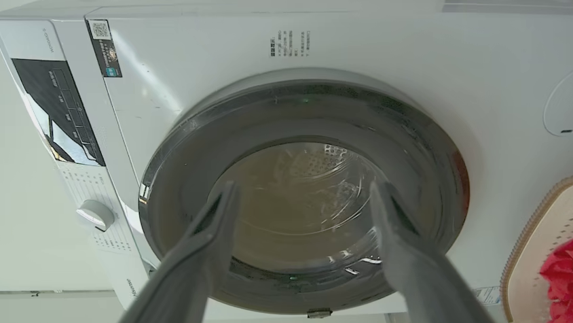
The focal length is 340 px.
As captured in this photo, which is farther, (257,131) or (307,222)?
(307,222)

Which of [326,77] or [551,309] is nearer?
[326,77]

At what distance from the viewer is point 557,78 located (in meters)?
0.433

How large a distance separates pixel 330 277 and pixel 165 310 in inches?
23.99

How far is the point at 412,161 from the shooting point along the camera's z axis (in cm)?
44.9

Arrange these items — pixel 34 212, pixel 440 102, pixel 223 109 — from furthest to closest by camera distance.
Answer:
pixel 34 212, pixel 440 102, pixel 223 109

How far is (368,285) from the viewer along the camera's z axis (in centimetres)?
61.9

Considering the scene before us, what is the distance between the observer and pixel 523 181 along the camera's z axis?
52.8cm

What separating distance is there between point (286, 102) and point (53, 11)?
0.292m

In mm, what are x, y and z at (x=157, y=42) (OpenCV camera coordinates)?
(-150, -139, 400)

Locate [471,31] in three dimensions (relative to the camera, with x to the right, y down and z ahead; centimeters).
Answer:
(22.4, -15.8, 39.9)

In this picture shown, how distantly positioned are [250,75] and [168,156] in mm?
143

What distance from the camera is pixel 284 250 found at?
645 millimetres

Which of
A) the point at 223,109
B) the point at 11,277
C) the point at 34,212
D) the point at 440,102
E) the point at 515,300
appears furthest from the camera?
the point at 11,277

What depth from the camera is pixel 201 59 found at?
413mm

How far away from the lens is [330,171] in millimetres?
568

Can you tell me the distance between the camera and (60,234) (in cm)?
131.9

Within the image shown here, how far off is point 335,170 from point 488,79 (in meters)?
0.259

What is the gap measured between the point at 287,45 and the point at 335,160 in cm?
21.3

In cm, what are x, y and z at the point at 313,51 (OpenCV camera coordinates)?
(3.3, -13.3, 40.9)

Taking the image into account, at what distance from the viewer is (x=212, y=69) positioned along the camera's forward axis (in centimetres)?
41.8

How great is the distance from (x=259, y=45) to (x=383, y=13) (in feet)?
0.493
